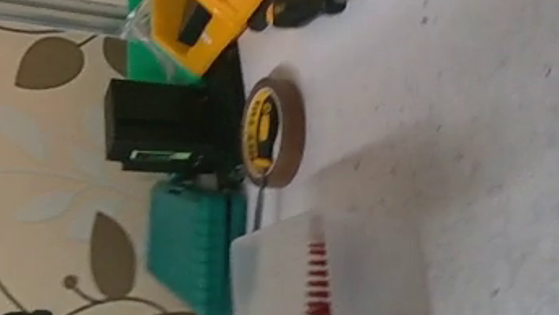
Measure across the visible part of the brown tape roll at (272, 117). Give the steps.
Actual span ≈ 9.6 cm
Edges: (273, 77), (273, 187)
Span in the image = 187 - 77 = 110 px
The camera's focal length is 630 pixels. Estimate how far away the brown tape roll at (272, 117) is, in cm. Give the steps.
Distance from the camera = focal length * actual span / span in the image = 630 * 9.6 / 110 = 55.0 cm
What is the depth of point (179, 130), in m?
0.668
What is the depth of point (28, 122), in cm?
79.3
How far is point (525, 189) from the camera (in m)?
0.319
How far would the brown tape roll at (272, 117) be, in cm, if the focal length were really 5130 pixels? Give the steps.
Distance from the camera = focal length * actual span / span in the image = 5130 * 9.6 / 110 = 447.7 cm
